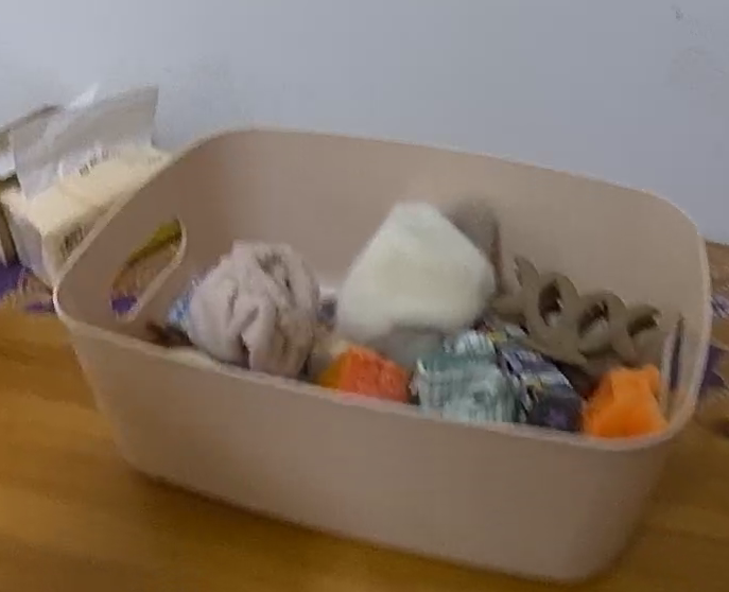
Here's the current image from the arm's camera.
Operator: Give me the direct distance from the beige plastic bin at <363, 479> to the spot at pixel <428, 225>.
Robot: approx. 16.5 cm
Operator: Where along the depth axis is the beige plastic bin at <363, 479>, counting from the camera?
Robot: approx. 32.9 cm
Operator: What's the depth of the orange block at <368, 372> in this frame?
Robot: approx. 38.8 cm
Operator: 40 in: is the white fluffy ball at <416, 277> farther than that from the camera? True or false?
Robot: false
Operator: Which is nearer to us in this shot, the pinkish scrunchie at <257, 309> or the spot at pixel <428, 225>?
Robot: the pinkish scrunchie at <257, 309>
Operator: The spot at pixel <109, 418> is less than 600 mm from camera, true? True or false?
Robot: true
